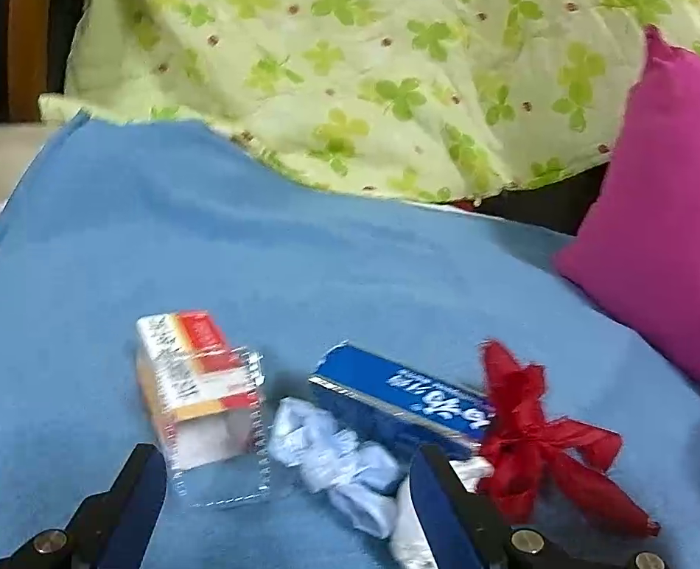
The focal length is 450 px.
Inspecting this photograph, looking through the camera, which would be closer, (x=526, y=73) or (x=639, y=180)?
(x=639, y=180)

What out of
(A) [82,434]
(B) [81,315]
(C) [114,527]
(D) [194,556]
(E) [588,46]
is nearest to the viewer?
(C) [114,527]

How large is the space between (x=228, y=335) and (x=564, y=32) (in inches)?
30.07

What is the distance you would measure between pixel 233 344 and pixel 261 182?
1.022 feet

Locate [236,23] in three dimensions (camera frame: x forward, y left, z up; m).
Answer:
(0.743, 0.194, 0.505)

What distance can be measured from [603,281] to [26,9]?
1.025m

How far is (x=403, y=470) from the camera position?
201 mm

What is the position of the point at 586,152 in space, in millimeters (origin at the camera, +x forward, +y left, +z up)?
(698, -420, 238)

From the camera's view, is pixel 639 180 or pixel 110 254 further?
pixel 639 180

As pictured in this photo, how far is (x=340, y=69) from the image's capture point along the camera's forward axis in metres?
0.823

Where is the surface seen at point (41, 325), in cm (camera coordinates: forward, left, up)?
(28.6, 23.3, -2.6)

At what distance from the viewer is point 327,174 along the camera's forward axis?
0.750 meters

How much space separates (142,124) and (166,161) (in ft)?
0.286

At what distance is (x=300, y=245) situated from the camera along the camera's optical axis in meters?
0.471

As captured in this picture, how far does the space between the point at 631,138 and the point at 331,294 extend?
417 mm

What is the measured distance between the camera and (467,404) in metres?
0.217

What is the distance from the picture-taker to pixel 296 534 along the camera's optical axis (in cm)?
19.6

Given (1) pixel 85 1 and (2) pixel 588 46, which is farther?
(1) pixel 85 1

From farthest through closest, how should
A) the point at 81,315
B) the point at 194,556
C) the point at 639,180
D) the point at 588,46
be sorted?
the point at 588,46
the point at 639,180
the point at 81,315
the point at 194,556

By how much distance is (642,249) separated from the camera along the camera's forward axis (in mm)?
436

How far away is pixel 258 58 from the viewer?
2.432ft

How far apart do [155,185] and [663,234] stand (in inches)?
22.54

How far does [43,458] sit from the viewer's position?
0.628 feet
